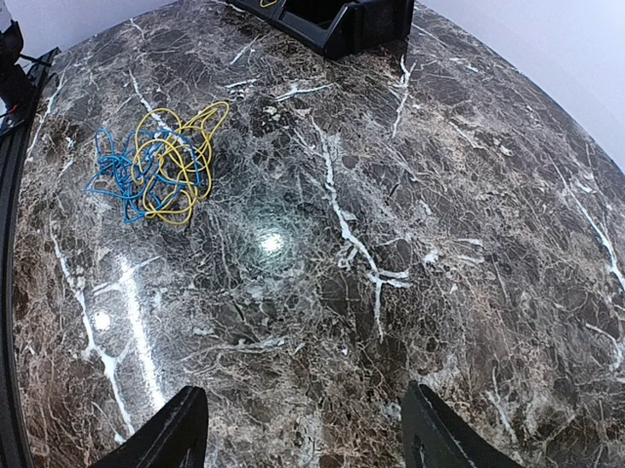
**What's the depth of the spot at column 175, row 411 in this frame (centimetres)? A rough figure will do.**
7

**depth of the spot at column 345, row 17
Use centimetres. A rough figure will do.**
33

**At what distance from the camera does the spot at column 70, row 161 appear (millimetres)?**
332

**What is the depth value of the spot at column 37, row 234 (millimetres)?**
282

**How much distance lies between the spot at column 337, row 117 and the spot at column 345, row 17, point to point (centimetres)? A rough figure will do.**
13

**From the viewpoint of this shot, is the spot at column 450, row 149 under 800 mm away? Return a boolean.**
True

